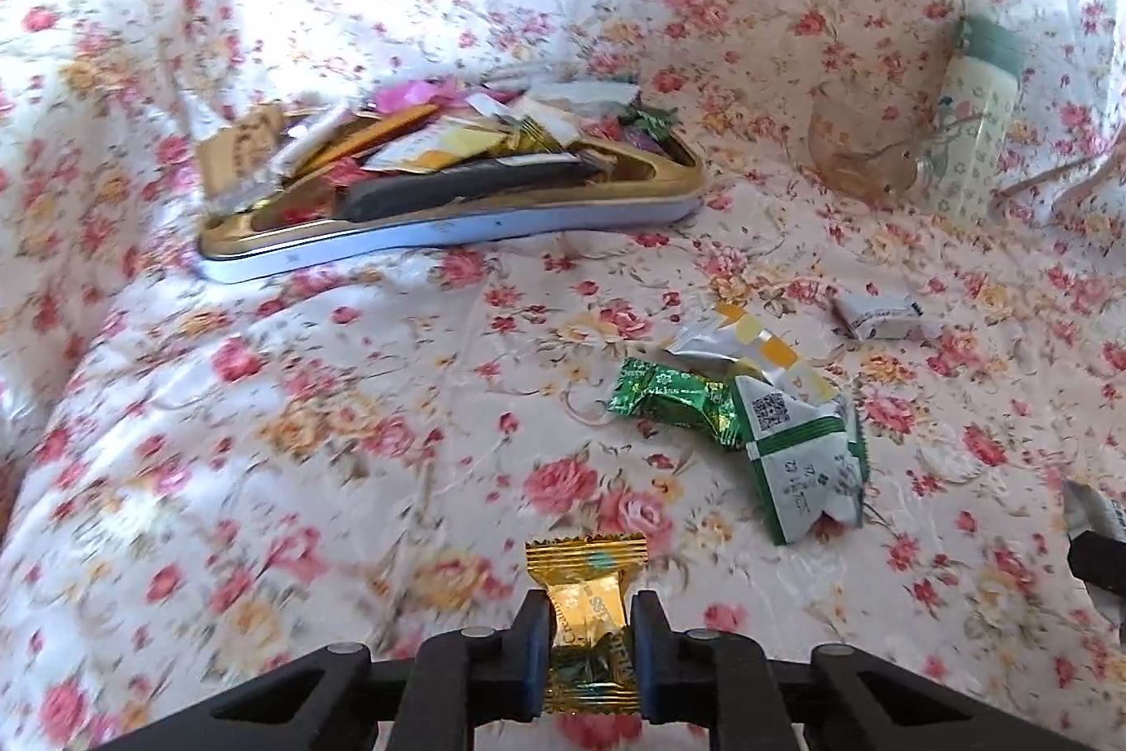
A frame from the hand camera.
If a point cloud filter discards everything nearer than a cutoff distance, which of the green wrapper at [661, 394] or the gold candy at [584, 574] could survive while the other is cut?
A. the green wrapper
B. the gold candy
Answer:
A. the green wrapper
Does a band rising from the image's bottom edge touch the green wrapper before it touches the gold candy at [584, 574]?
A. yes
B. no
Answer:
B. no
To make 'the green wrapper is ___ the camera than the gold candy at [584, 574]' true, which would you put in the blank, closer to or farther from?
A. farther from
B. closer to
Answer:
A. farther from
